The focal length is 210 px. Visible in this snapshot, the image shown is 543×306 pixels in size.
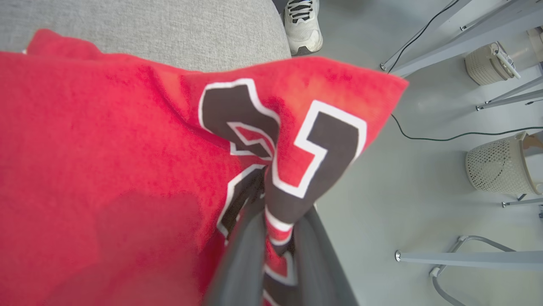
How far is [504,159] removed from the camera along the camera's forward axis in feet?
2.834

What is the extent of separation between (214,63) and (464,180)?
1.283 meters

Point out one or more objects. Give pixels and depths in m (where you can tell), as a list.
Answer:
- desk [169, 26]: 0.178 m
- garment [105, 148]

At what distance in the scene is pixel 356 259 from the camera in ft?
2.269

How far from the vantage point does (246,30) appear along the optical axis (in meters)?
0.228

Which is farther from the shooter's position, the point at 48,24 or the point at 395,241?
the point at 395,241

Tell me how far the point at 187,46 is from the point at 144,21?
3.7cm

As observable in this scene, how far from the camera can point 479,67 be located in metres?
1.089

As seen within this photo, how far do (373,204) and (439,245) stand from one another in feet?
1.375

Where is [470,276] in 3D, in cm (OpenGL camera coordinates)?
(83.9, -52.6, -82.8)

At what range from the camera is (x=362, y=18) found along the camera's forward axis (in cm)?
96.9

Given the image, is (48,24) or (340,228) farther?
(340,228)

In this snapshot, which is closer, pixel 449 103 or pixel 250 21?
pixel 250 21

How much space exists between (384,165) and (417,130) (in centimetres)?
28.0

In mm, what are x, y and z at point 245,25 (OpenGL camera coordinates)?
(-28, 140, -230)

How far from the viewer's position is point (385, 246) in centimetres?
73.7

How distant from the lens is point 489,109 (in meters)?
1.163

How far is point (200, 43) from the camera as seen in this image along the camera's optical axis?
19.0cm
